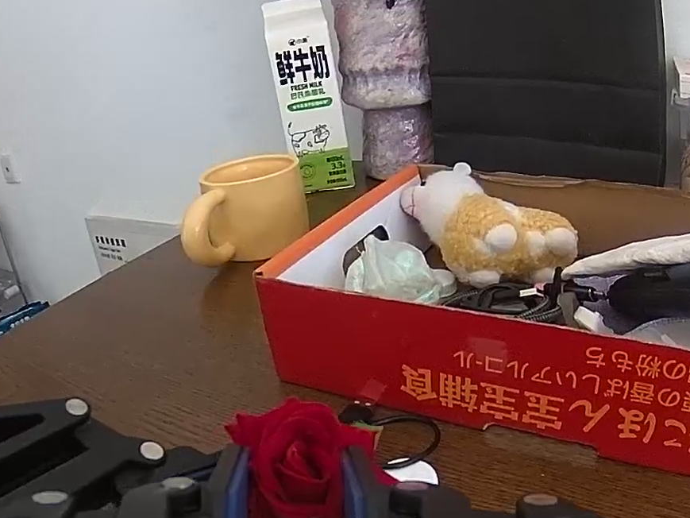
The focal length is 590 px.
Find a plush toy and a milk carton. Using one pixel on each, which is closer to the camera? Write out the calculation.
Plush toy: pixel (493, 231), depth ≈ 36.6 cm
Milk carton: pixel (306, 96), depth ≈ 63.8 cm
Comparison: 36.6 < 63.8
Closer: plush toy
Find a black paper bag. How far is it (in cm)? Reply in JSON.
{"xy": [541, 32], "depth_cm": 49.6}
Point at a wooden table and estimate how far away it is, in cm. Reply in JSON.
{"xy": [136, 334], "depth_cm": 44.4}
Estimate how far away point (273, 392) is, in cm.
34.9
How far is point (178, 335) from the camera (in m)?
0.433
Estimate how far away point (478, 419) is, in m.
0.284
